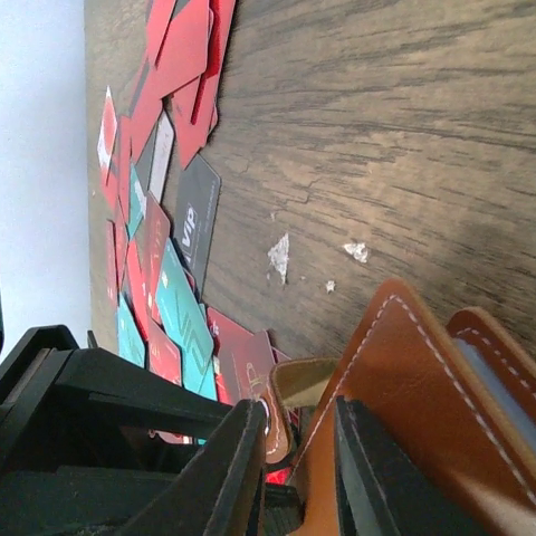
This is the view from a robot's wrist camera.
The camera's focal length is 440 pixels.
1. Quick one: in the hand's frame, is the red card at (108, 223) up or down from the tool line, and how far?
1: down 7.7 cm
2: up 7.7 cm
1
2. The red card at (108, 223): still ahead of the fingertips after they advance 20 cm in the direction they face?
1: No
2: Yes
2
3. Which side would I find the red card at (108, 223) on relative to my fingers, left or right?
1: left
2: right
1
